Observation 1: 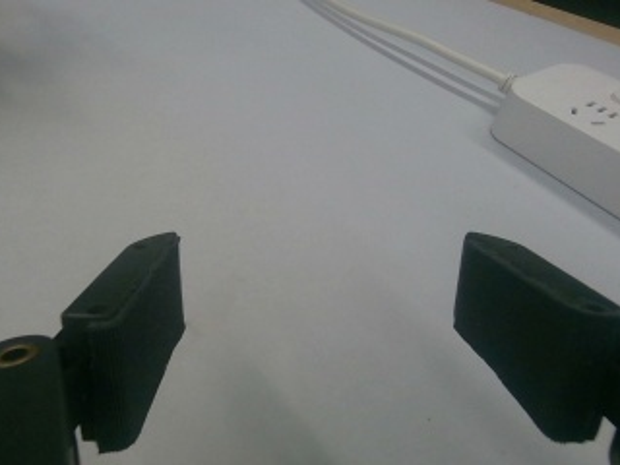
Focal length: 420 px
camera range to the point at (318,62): 327 millimeters
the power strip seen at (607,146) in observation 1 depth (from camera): 217 millimeters
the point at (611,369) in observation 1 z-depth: 71 millimeters
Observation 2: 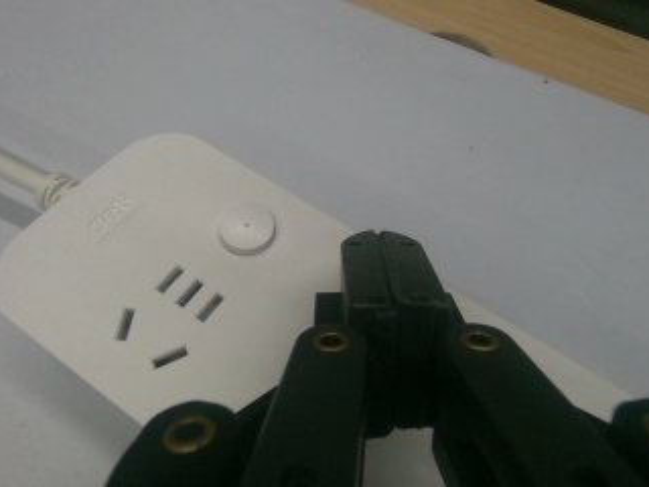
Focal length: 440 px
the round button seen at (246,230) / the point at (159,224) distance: 23 millimeters
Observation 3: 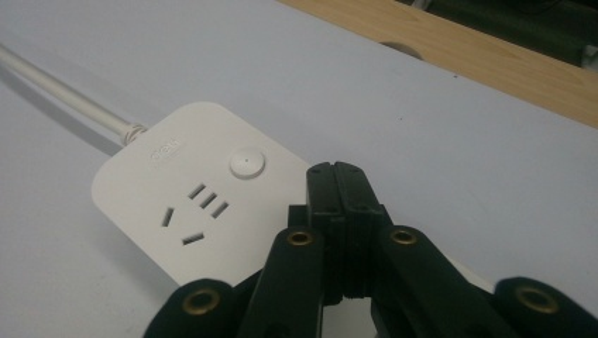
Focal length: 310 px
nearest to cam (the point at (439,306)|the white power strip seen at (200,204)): The point at (439,306)
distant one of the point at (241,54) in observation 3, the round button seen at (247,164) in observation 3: The point at (241,54) in observation 3
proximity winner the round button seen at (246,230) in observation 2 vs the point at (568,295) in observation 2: The round button seen at (246,230) in observation 2
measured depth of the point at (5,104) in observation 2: 171 millimeters
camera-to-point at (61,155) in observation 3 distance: 160 millimeters
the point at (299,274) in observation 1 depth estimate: 189 millimeters
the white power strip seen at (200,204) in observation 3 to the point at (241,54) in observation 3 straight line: 133 millimeters
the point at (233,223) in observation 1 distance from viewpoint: 207 millimeters
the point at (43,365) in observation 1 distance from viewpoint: 57 millimeters
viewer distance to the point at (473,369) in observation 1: 166 millimeters
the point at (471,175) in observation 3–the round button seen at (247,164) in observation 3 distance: 128 millimeters
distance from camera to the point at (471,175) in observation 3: 173 millimeters
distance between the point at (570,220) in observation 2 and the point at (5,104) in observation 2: 224 millimeters
